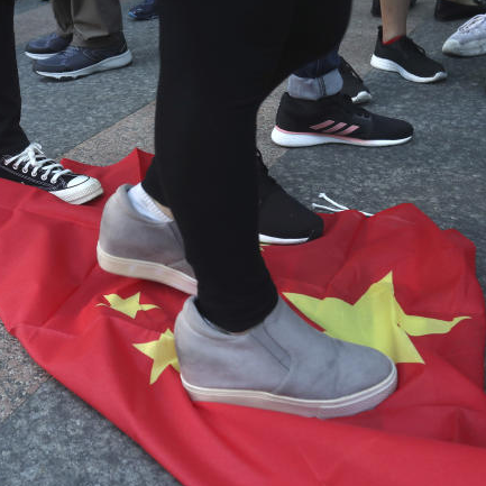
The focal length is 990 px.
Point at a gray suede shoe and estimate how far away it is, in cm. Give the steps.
Position in the image: (281, 366)
Edges: (175, 348), (395, 384)
Span in the image = sqrt((395 - 175)**2 + (384 - 348)**2) = 223 px
Actual span ~ 24.3 cm
Distance = focal length * actual span / span in the image = 990 * 24.3 / 223 = 107.9 cm
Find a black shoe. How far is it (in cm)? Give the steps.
Position in the image: (335, 124)
Edges: (275, 118), (413, 130)
Span in the image = sqrt((413 - 275)**2 + (130 - 118)**2) = 139 px
Actual span ~ 24.7 cm
Distance = focal length * actual span / span in the image = 990 * 24.7 / 139 = 175.9 cm
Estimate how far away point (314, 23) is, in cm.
102.6
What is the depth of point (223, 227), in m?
0.992
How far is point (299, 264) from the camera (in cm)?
135.5
